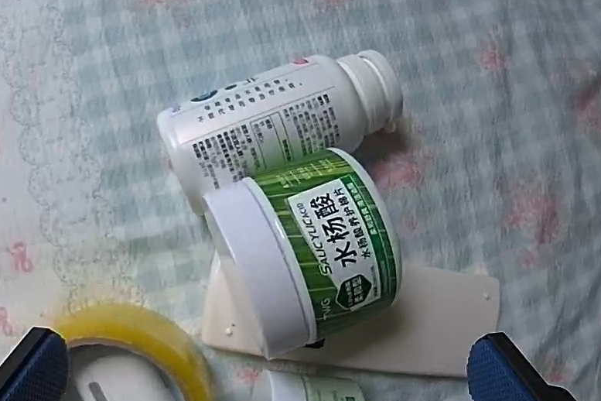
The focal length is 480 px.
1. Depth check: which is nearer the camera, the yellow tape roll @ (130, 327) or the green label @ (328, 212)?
green label
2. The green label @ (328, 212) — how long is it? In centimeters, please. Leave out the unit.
6.0
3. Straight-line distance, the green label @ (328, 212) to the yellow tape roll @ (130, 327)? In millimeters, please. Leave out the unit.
97
